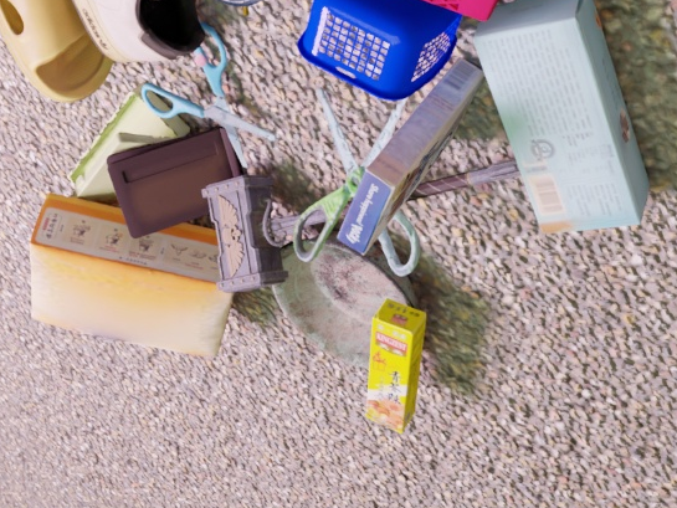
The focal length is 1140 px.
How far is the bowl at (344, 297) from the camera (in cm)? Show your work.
Edge pixels: (272, 288), (416, 304)
Real size ≈ 13.4 cm
Size in pixels = √((416 − 272)² + (304 − 288)²) = 145 px
Depth = focal length × real size / size in pixels = 1140 × 13.4 / 145 = 105.4 cm
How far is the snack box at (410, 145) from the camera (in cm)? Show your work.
Edge pixels: (474, 64), (344, 245)
Real size ≈ 16.2 cm
Size in pixels = √((474 − 344)² + (245 − 64)²) = 223 px
Depth = focal length × real size / size in pixels = 1140 × 16.2 / 223 = 82.8 cm
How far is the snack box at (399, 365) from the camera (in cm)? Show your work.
Edge pixels: (401, 303), (385, 427)
Real size ≈ 11.3 cm
Size in pixels = √((401 − 385)² + (427 − 303)²) = 125 px
Depth = focal length × real size / size in pixels = 1140 × 11.3 / 125 = 103.1 cm
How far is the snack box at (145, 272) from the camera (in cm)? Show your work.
Edge pixels: (29, 251), (233, 296)
Real size ≈ 20.5 cm
Size in pixels = √((233 − 29)² + (296 − 251)²) = 209 px
Depth = focal length × real size / size in pixels = 1140 × 20.5 / 209 = 111.8 cm
